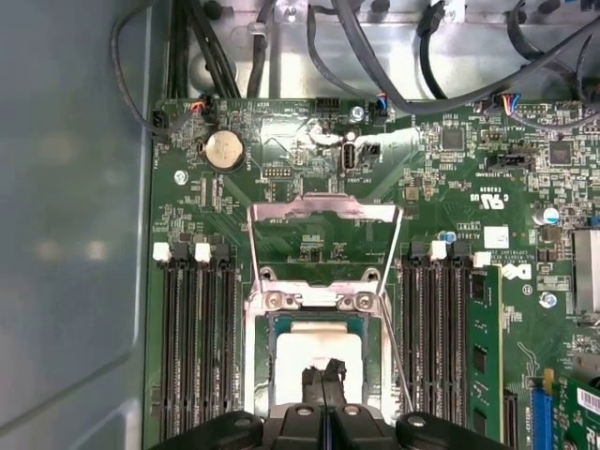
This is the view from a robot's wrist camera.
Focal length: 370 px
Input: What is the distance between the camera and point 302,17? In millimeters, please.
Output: approximately 220 mm
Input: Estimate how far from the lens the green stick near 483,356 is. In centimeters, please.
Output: approximately 17.4 cm
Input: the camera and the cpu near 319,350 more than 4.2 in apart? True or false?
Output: true
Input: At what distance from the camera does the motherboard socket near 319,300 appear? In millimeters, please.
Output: approximately 192 mm
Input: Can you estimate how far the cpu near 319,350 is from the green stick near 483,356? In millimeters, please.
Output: approximately 78 mm
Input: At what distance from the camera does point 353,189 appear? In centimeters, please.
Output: approximately 20.1 cm
